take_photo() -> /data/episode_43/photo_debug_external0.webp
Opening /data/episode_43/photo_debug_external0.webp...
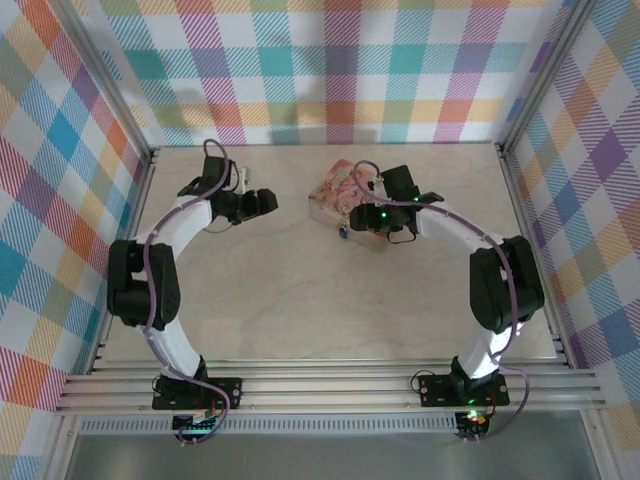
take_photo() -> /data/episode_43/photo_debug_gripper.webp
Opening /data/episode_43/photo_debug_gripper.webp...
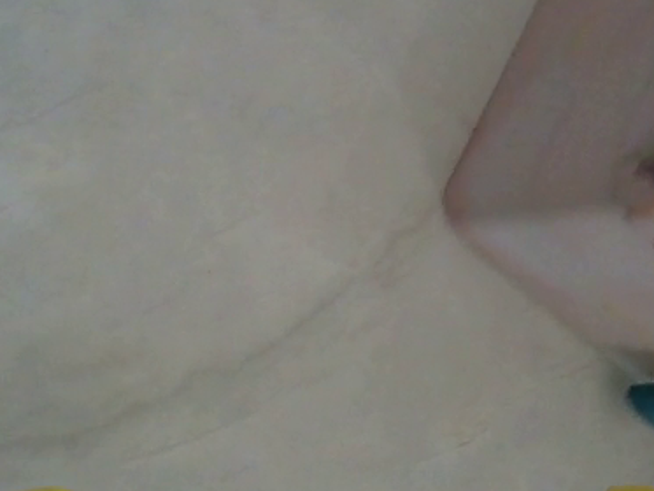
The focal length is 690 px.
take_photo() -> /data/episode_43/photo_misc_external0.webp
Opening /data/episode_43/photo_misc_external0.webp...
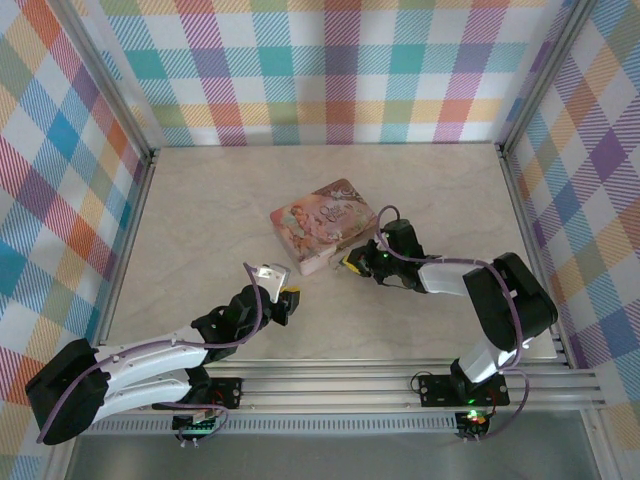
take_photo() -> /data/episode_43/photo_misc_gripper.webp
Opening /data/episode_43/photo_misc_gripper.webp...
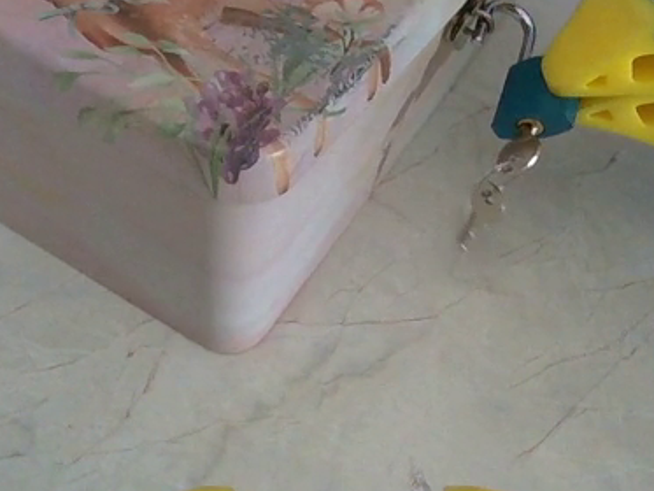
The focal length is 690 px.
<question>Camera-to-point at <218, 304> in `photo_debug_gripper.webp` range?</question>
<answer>20.1 cm or so.</answer>
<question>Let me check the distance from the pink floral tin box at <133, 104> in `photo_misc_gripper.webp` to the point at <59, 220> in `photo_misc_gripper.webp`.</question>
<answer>Roughly 6.5 cm in a straight line.</answer>
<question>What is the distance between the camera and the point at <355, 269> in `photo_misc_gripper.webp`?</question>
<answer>22.6 cm, roughly.</answer>
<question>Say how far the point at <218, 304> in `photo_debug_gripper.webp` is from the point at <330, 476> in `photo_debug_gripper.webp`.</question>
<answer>Estimated: 6.7 cm.</answer>
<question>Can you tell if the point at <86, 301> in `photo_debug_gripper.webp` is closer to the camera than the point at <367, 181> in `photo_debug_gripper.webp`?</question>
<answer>yes</answer>
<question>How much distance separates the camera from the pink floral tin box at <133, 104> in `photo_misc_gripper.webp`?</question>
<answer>That's 14.2 cm.</answer>
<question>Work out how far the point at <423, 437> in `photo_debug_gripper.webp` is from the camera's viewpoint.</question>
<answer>The point at <423, 437> in `photo_debug_gripper.webp` sits about 23.7 cm away.</answer>
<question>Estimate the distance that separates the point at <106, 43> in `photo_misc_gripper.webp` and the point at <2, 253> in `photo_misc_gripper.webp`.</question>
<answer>About 9.5 cm.</answer>
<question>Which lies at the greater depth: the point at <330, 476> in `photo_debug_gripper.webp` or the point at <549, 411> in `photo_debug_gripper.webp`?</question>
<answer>I'd go with the point at <549, 411> in `photo_debug_gripper.webp`.</answer>
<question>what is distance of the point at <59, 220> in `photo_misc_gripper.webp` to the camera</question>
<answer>It's about 19.1 cm away.</answer>
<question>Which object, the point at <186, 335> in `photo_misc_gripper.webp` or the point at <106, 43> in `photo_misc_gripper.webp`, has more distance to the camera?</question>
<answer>The point at <186, 335> in `photo_misc_gripper.webp`, I'd say.</answer>
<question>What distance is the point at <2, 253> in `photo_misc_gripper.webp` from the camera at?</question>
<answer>21.1 cm from the camera.</answer>
